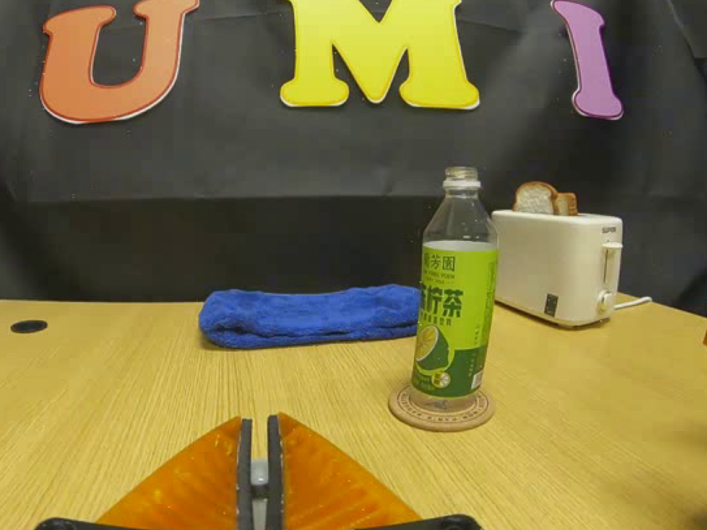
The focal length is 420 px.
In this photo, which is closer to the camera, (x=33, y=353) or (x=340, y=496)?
(x=340, y=496)

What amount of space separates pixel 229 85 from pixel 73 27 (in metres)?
0.350

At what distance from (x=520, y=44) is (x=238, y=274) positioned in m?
0.693

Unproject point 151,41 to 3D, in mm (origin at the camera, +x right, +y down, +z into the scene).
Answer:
(-319, -437, 548)

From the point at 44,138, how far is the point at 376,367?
25.83 inches

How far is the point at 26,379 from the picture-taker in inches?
11.30

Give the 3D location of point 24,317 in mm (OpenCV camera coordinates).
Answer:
(-473, 94, 464)

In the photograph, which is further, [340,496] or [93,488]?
[93,488]

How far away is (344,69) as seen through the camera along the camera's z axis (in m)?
0.605

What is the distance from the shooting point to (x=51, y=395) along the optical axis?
0.272 m

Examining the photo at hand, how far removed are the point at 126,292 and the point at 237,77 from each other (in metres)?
0.437

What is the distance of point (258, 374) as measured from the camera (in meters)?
0.375

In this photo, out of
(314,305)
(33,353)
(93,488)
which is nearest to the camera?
(93,488)

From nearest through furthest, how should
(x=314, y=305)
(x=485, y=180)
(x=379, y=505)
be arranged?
(x=379, y=505)
(x=314, y=305)
(x=485, y=180)

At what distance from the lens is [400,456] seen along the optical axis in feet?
0.815

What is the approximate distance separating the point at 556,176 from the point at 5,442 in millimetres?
849

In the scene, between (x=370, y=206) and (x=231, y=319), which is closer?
(x=231, y=319)

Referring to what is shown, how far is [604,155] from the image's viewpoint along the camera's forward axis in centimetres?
70.0

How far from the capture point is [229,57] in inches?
22.57

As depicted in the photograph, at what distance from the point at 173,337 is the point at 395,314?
27.0cm

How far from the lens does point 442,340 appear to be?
0.286 meters

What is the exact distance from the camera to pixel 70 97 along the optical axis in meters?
0.531

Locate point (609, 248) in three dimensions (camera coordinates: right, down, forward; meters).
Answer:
(0.324, -0.020, 0.447)
